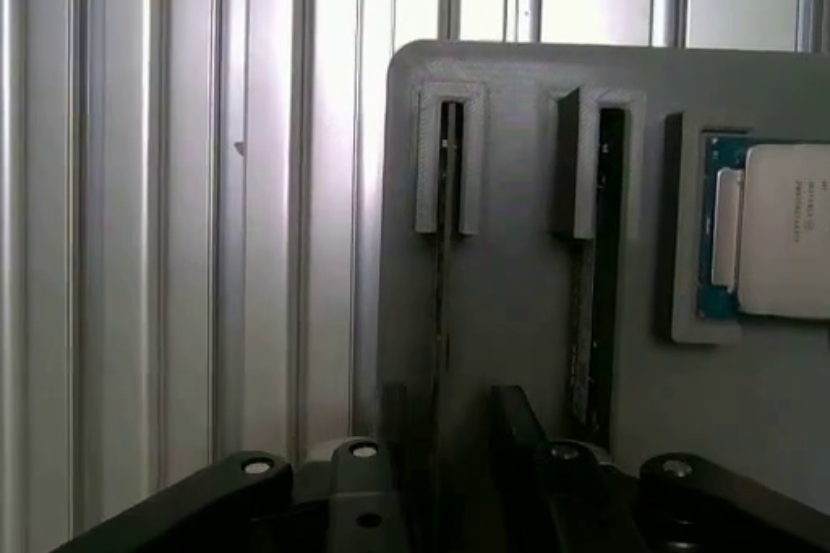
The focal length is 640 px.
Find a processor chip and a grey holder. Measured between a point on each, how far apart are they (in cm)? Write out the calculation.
Processor chip: pixel (808, 229), depth ≈ 15.3 cm
Grey holder: pixel (508, 315), depth ≈ 17.0 cm
Gap in the image plane ≈ 7.4 cm
Depth gap = 17.0 - 15.3 = 1.7 cm
Straight-line distance = sqrt(gap in the image plane^2 + depth gap^2) = sqrt(7.4^2 + 1.7^2) = 7.6 cm
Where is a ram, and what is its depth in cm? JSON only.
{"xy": [444, 250], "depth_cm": 14.6}
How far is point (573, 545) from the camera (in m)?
0.079
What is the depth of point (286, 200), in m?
0.181
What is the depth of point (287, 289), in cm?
18.2
